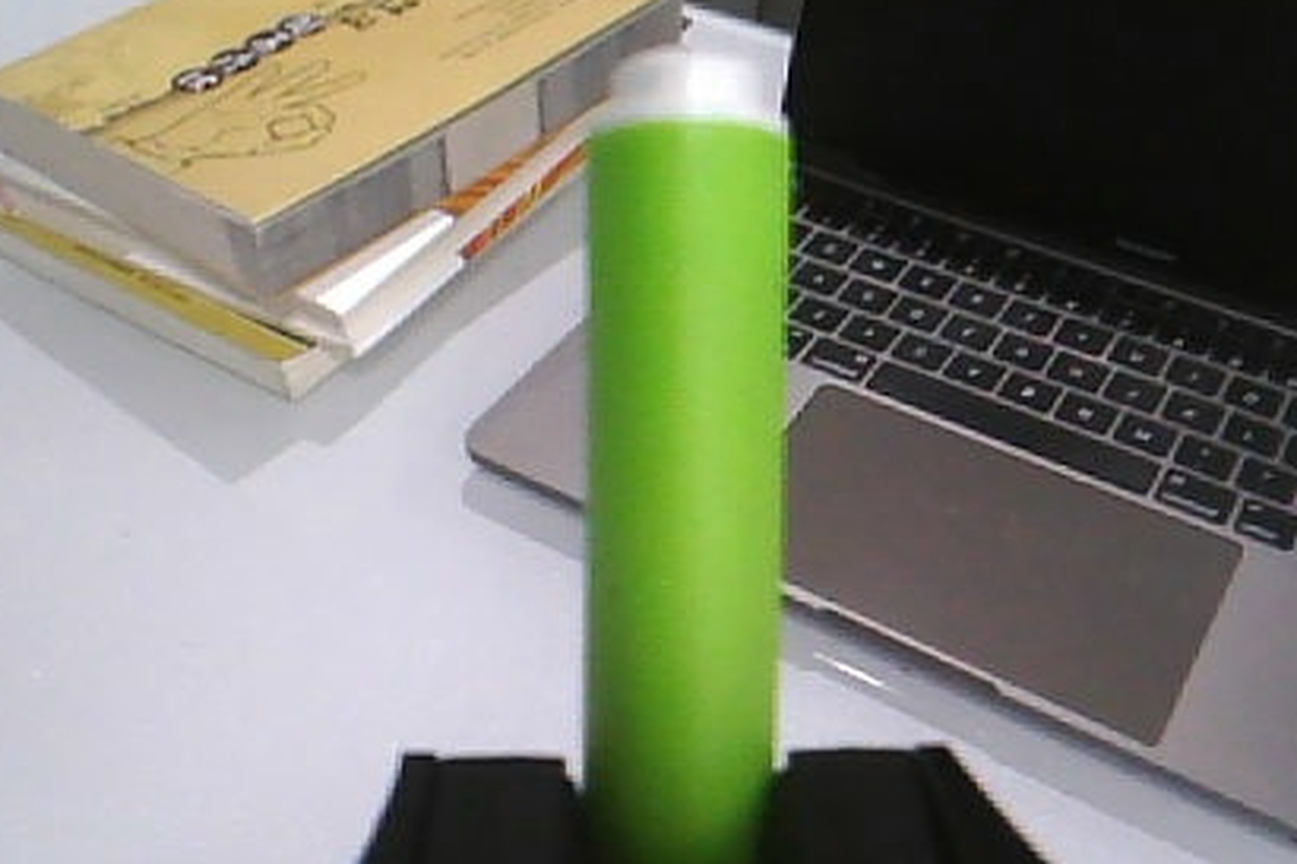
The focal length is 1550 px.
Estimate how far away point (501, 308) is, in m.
0.547
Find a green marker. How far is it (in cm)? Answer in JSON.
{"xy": [694, 137], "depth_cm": 10.1}
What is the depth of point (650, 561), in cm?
10.4
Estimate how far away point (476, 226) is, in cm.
53.9
